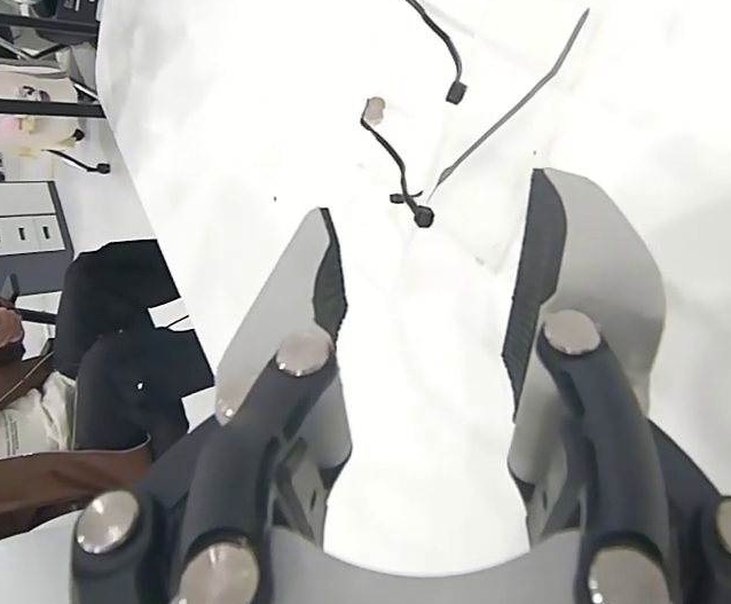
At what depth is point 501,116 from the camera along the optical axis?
16.5 cm

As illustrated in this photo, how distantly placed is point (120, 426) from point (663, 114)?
121.6 centimetres

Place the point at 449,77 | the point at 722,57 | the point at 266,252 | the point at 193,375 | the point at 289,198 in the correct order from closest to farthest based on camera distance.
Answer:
the point at 722,57, the point at 449,77, the point at 289,198, the point at 266,252, the point at 193,375

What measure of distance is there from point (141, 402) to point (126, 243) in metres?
0.326

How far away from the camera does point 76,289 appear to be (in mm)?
1211

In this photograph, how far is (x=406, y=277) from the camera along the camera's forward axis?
0.218 meters

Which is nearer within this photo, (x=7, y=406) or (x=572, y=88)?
(x=572, y=88)

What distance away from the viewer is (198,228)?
0.388 m

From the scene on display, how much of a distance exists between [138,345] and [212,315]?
835 millimetres

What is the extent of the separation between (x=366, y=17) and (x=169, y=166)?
0.254 meters

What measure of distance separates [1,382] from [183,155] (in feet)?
3.539

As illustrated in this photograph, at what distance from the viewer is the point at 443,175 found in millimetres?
191

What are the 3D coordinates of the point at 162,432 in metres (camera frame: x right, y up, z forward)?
(-0.389, -0.250, 1.206)

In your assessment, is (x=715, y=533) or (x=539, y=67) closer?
(x=715, y=533)

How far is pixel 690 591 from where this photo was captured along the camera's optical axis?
66 mm

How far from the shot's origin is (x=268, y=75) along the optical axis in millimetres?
281

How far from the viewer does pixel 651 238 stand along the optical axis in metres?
0.134

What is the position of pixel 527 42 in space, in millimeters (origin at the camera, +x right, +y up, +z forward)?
(48, 75, 151)

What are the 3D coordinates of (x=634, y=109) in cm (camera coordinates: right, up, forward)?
(6.9, 4.7, 12.9)

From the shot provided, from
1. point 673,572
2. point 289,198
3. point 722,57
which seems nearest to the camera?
point 673,572

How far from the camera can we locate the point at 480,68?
168 mm

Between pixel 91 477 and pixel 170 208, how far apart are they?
941 mm
